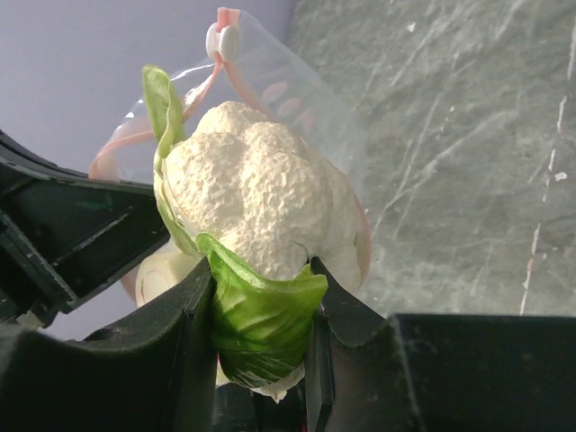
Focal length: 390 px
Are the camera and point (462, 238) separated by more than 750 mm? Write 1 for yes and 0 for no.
0

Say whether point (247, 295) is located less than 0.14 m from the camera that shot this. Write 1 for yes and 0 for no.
1

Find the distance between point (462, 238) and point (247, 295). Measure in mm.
around 300 mm

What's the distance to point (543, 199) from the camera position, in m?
around 0.299 m

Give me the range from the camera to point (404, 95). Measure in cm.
around 44.4 cm

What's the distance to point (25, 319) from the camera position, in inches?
around 6.5 in

